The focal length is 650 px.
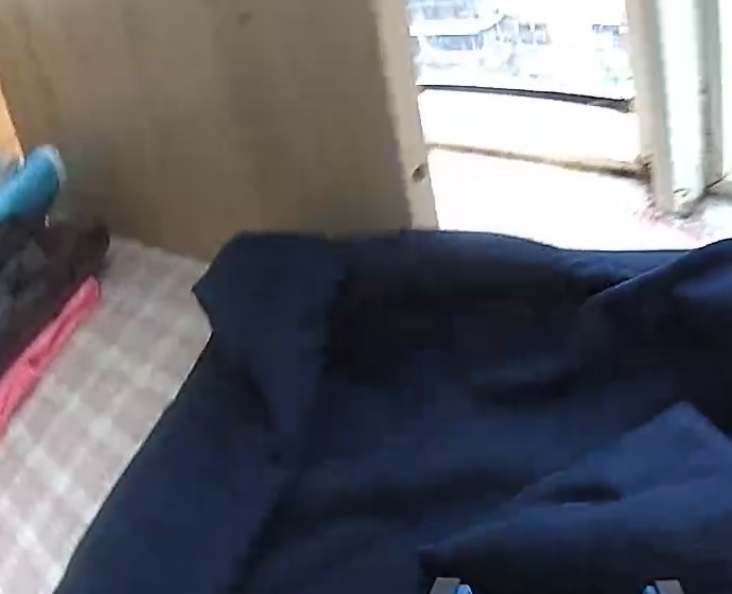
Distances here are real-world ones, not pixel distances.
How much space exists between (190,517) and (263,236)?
0.407ft

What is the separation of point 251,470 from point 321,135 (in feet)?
0.48

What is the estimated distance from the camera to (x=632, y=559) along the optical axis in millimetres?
141

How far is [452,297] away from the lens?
0.26 metres

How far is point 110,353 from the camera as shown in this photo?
1.280 feet

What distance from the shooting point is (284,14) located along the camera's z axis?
0.868ft

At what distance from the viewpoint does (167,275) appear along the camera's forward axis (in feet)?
1.40

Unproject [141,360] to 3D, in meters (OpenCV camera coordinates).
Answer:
(-0.134, 0.031, 0.372)

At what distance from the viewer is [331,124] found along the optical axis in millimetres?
283

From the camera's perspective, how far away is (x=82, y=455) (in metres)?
0.34

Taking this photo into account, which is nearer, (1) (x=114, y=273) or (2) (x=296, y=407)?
(2) (x=296, y=407)

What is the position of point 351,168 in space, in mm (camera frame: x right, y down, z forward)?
(-8, -57, 290)

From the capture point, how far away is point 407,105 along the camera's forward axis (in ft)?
0.84

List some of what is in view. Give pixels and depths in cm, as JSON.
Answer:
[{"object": "shirt", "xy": [395, 463], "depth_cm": 22.9}]

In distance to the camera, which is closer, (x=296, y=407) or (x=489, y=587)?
(x=489, y=587)

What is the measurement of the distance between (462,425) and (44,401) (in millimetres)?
294

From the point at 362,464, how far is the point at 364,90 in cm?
14.6
